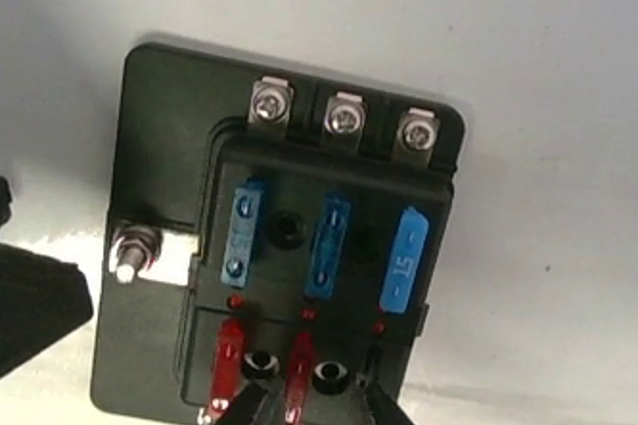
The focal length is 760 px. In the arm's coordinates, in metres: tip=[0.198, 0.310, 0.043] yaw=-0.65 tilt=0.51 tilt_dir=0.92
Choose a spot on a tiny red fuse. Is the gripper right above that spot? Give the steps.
Tiny red fuse: pixel (228, 358)
Going straight down, the gripper lands at: (302, 378)
Error right in the picture ≈ -0.014 m
Error up in the picture ≈ 0.004 m
Picture right, in the arm's axes = (cos(yaw), sin(yaw)) = (cos(-0.65), sin(-0.65)) = (0.796, -0.605)
Picture up, in the arm's axes = (-sin(yaw), cos(yaw)) = (0.605, 0.796)
Move = error right × picture right + error up × picture up = -0.014 × (0.796, -0.605) + 0.004 × (0.605, 0.796) = (-0.009, 0.012) m
New position = tip + move = (0.198, 0.310) + (-0.009, 0.012) = (0.189, 0.322) m
Length of the move = √((-0.009)² + 0.012²) = 0.015 m
Lined up (within 0.02 m)? 0.015 < 0.02, so yes
